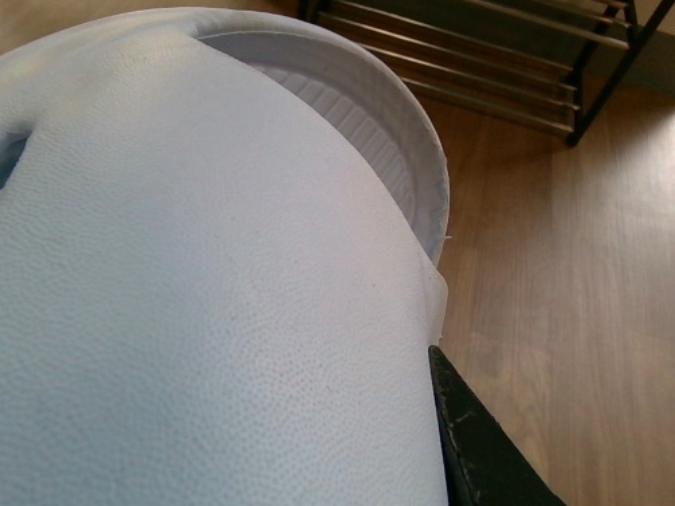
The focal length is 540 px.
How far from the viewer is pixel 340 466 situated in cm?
6.1

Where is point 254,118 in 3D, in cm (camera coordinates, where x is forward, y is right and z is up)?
(8.0, -1.2, 2.0)

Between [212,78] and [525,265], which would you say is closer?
[212,78]

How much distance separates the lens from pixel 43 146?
7.0 cm

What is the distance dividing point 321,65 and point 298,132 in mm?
42

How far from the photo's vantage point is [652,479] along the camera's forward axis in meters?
0.542

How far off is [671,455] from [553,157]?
1.453 ft

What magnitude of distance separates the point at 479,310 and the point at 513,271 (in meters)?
0.080

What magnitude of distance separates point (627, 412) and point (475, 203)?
0.317m

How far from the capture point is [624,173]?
810 mm

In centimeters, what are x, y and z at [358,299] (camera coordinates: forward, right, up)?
(7.1, 0.3, -0.6)

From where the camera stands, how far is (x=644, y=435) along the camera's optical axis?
56.7 cm

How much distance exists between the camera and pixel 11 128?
0.073m

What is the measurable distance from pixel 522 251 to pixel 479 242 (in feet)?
0.194

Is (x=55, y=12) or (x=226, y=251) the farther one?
(x=55, y=12)

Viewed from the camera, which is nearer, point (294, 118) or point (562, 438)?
point (294, 118)

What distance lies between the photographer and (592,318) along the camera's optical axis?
0.646 metres

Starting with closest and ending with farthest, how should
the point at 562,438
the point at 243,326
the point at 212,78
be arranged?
the point at 243,326, the point at 212,78, the point at 562,438

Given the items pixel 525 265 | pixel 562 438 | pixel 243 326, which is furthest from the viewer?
pixel 525 265

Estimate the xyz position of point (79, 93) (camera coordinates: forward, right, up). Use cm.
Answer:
(7.7, -3.6, 2.3)

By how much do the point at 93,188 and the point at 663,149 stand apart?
3.225 feet

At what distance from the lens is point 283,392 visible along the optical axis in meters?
0.061

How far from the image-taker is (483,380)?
1.910 feet
